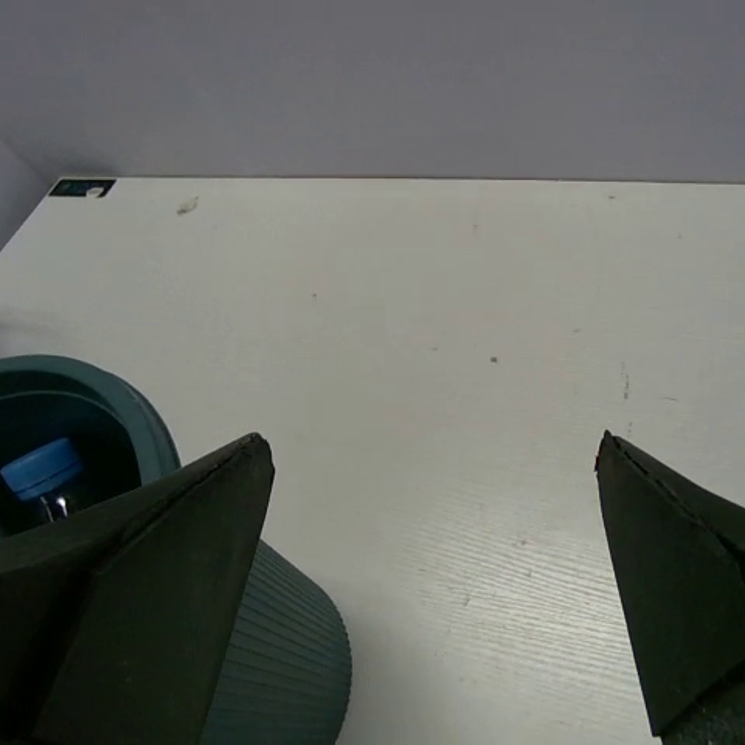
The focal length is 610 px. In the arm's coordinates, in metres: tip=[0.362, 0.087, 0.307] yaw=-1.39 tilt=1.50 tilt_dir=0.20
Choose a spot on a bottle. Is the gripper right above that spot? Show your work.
Bottle: pixel (44, 480)
Spot straight below the gripper: (561, 665)
Error right in the picture ≈ -0.225 m
Error up in the picture ≈ 0.055 m
Picture right, in the arm's axes = (cos(yaw), sin(yaw)) = (cos(-1.39), sin(-1.39)) = (0.180, -0.984)
Picture up, in the arm's axes = (-sin(yaw), cos(yaw)) = (0.984, 0.180)
Move = error right × picture right + error up × picture up = -0.225 × (0.180, -0.984) + 0.055 × (0.984, 0.180) = (0.014, 0.231) m
Target = tip + move = (0.362, 0.087) + (0.014, 0.231) = (0.376, 0.318) m
Length of the move = √(0.014² + 0.231²) = 0.231 m
Lined up (within 0.02 m)? 0.231 ≥ 0.02, so no
